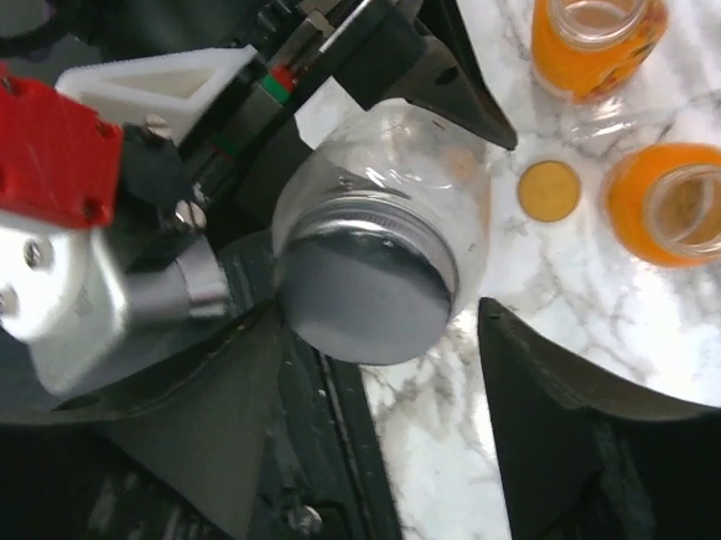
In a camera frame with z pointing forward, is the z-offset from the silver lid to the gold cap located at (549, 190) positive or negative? Positive
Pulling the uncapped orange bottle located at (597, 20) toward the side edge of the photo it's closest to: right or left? Right
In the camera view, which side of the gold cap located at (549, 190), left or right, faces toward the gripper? Left
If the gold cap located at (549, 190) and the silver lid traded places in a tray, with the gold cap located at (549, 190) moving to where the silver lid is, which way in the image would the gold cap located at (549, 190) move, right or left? Left
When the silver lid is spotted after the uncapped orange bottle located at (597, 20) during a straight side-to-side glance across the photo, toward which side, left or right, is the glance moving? Left
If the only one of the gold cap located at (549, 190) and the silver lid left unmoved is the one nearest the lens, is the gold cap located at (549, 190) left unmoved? No
